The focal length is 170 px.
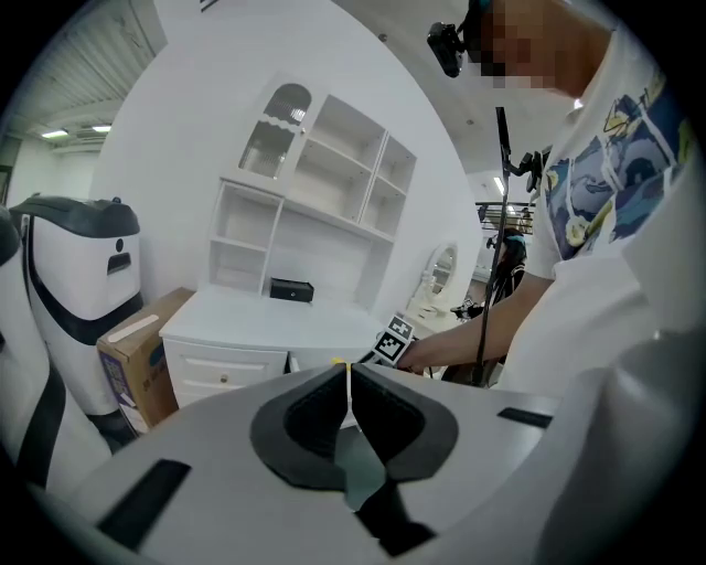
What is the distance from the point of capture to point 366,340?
0.695 m

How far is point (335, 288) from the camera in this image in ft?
3.720

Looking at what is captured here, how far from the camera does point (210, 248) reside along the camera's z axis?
57.4 centimetres

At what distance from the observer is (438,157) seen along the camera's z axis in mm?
1225

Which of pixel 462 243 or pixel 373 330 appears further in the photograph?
pixel 462 243

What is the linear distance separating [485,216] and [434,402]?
560.2 centimetres

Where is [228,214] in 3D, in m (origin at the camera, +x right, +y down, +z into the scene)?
(-0.634, -0.353, 0.716)

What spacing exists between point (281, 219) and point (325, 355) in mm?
744

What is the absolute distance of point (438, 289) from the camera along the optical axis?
68.78 inches

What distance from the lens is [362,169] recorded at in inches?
31.32

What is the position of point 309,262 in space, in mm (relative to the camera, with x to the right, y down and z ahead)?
(-257, -126, 999)

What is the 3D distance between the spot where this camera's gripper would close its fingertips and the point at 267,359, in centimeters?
47.3

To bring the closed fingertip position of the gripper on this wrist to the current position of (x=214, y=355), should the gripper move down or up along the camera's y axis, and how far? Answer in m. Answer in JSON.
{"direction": "down", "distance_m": 0.155}

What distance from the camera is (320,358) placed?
58.0cm

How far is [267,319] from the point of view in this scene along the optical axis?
1.940 ft

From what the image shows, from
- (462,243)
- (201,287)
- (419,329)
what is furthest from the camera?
(462,243)

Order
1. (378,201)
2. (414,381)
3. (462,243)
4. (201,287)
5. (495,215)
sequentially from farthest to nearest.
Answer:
(495,215), (462,243), (378,201), (201,287), (414,381)

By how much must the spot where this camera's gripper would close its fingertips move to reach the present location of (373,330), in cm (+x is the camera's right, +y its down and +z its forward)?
(10.4, 19.0, 71.2)

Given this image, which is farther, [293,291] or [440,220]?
[440,220]

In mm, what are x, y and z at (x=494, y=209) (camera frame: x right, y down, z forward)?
(3948, -2029, 3530)

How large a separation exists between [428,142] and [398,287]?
4.354ft

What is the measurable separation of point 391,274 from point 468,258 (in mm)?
1412

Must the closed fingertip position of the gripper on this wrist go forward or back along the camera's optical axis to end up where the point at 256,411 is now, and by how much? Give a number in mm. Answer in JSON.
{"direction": "back", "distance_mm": 59}

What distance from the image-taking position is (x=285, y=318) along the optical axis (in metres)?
0.651

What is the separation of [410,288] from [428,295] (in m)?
0.249

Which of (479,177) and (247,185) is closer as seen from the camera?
(247,185)

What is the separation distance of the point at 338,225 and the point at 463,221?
5.323 ft
